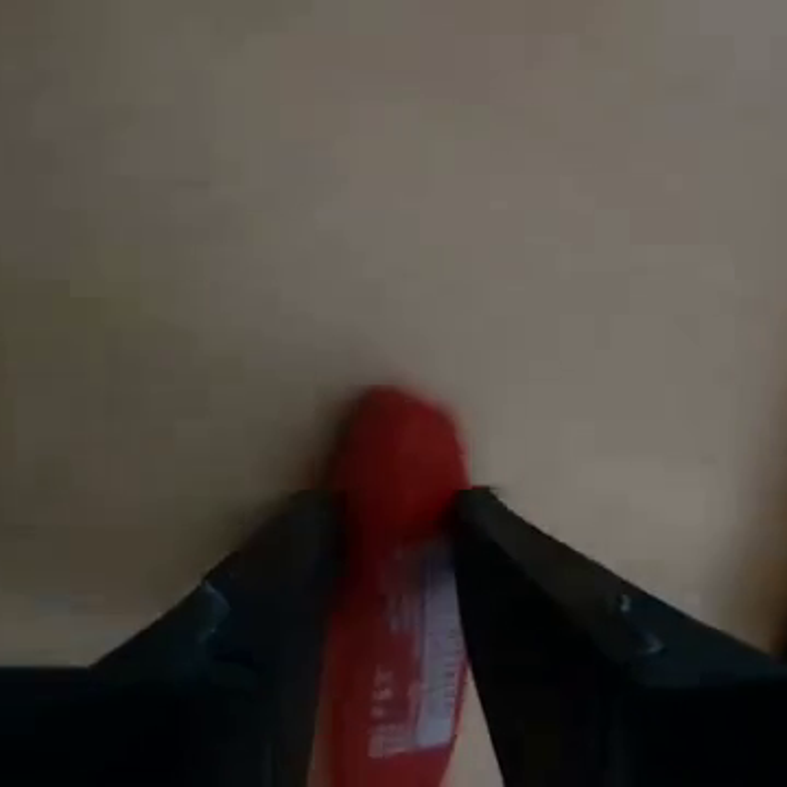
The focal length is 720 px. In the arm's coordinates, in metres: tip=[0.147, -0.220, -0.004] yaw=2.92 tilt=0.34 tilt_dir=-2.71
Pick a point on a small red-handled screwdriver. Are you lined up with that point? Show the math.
Small red-handled screwdriver: at (394, 589)
Where the gripper would land: (393, 520)
Error right in the picture ~ -0.001 m
Error up in the picture ~ -0.009 m
Picture right, in the arm's axes = (cos(yaw), sin(yaw)) = (cos(2.92), sin(2.92)) = (-0.976, 0.220)
Picture up, in the arm's axes = (-sin(yaw), cos(yaw)) = (-0.220, -0.976)
Move = error right * picture right + error up * picture up = -0.001 * (-0.976, 0.220) + (-0.009) * (-0.220, -0.976) = (0.003, 0.009) m
Goal = tip + move = (0.147, -0.220) + (0.003, 0.009) = (0.150, -0.211) m
Length of the move = sqrt(0.003**2 + 0.009**2) = 0.009 m
Lined up (within 0.02 m)? 0.009 < 0.02, so yes
